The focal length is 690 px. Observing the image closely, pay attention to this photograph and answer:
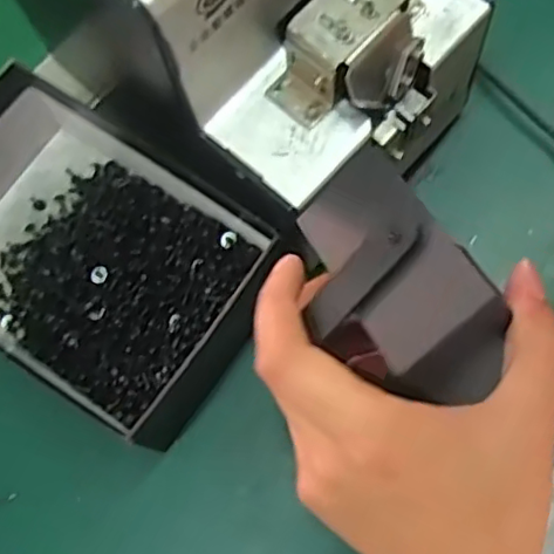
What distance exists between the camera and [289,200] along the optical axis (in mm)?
283

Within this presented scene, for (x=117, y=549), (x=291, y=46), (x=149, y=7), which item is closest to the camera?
(x=149, y=7)

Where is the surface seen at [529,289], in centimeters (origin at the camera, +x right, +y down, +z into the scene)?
(8.0, 0.4, 21.3)

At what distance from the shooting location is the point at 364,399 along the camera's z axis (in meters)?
0.213

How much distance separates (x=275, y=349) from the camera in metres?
0.223

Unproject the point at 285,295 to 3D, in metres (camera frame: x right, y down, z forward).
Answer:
(0.003, 0.007, 0.236)

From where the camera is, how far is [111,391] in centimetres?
32.8

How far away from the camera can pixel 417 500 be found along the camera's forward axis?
20.5cm

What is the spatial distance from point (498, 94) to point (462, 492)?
9.36 inches

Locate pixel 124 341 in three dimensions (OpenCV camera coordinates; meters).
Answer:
(-0.073, 0.033, 0.340)

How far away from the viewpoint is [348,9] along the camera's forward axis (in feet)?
0.909

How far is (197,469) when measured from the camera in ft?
1.069

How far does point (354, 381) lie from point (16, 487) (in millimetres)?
200

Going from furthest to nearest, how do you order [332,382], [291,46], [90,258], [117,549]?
[90,258], [117,549], [291,46], [332,382]

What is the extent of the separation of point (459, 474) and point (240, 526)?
140mm

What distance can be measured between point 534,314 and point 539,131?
18.5 cm

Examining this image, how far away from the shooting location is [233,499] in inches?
12.52

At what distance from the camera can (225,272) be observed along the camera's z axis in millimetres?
338

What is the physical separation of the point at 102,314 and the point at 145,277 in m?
0.028

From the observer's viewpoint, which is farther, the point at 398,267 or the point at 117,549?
the point at 117,549

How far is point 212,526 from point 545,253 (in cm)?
21.6

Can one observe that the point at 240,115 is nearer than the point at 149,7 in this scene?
No

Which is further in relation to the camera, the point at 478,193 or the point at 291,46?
the point at 478,193
